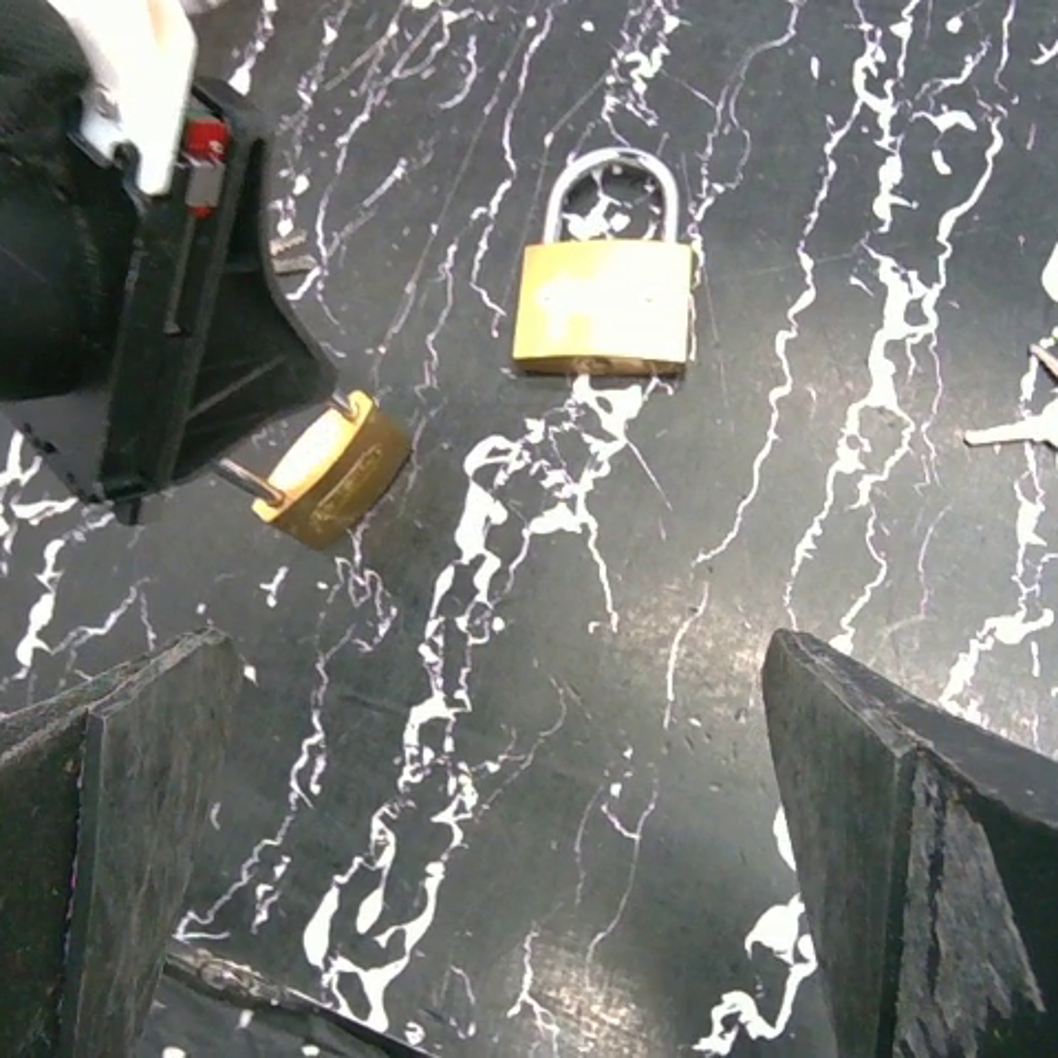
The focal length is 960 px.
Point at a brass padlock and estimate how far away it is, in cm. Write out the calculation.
Pixel: (602, 298)
Edge pixels: (526, 258), (693, 264)
Size in pixels = √((693 - 526)² + (264 - 258)²) = 167 px
Real size ≈ 6.6 cm
Distance = focal length · real size / size in pixels = 960 · 6.6 / 167 = 37.9 cm
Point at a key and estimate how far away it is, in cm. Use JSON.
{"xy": [1052, 428], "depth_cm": 34.2}
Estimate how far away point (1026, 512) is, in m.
0.34
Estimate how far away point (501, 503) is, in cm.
37.0
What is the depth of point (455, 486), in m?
0.38
